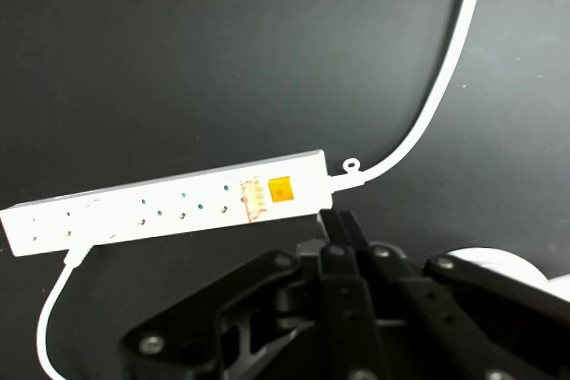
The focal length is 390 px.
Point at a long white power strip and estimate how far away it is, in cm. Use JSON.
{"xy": [268, 189], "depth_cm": 34.0}
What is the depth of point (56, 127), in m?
0.397
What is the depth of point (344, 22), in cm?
32.6
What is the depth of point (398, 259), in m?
0.126
